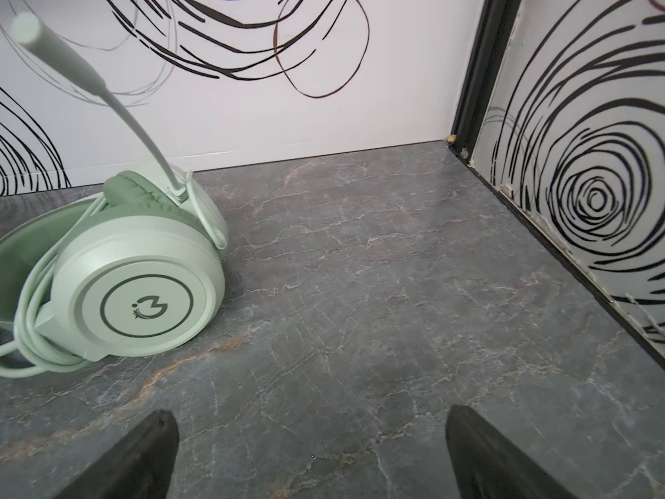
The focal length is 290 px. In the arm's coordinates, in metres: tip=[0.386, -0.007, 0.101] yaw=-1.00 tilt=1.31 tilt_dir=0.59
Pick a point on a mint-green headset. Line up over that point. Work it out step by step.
Mint-green headset: at (103, 280)
Going straight down, the gripper lands at: (321, 491)
Gap right in the image ~ -0.118 m
Gap up in the image ~ 0.078 m
Image right, in the arm's axes = (cos(yaw), sin(yaw)) = (cos(-1.00), sin(-1.00)) = (0.540, -0.841)
Image up, in the arm's axes = (-sin(yaw), cos(yaw)) = (0.841, 0.540)
Move = gap right * image right + gap up * image up = -0.118 * (0.540, -0.841) + 0.078 * (0.841, 0.540) = (0.002, 0.141) m
Goal = tip + move = (0.386, -0.007) + (0.002, 0.141) = (0.388, 0.134) m
Distance to move = sqrt(0.002**2 + 0.141**2) = 0.141 m
Lined up already (within 0.02 m)? 0.141 >= 0.02, so no
